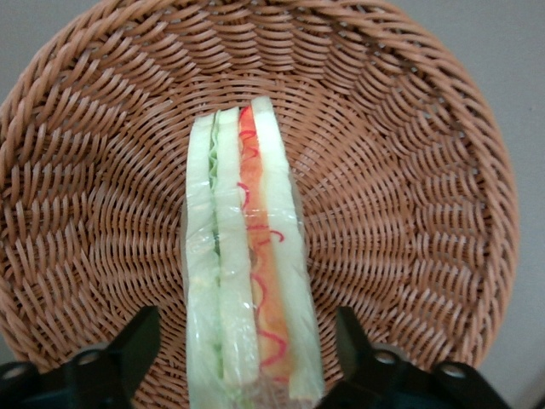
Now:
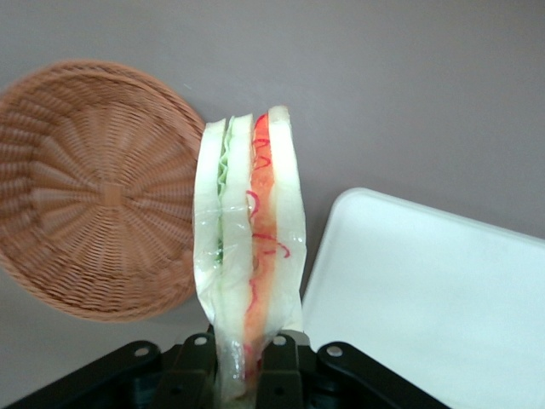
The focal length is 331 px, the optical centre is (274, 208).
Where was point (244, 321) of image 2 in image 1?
moved
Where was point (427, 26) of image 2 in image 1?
out of view
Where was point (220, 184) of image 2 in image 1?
moved
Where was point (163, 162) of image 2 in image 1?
[358, 213]
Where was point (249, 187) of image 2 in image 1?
moved
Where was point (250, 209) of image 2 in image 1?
moved
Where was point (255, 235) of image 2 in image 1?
moved
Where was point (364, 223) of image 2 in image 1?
out of view
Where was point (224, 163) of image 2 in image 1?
moved
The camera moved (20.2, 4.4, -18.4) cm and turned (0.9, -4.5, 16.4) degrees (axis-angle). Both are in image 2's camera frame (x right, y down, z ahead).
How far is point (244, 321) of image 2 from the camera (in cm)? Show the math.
Match in image 1: it moved, so can't triangulate
Estimated depth: about 12.2 cm
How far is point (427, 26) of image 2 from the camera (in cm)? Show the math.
Match in image 1: out of view, so can't triangulate
Estimated depth: about 37.7 cm
